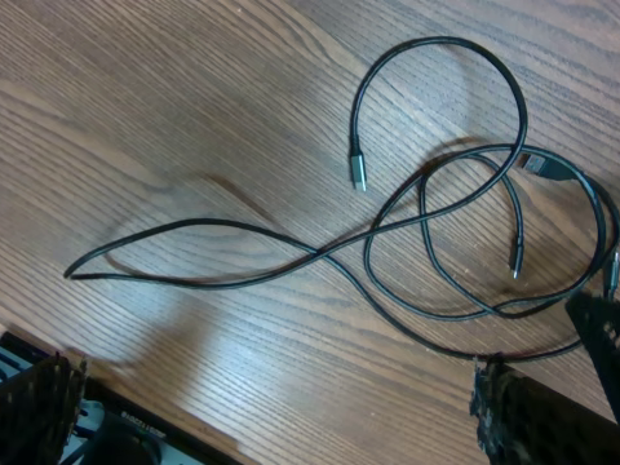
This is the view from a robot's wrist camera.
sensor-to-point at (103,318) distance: 37.0 cm
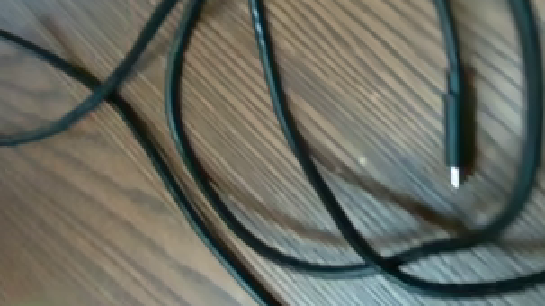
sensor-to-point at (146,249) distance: 27.5 cm
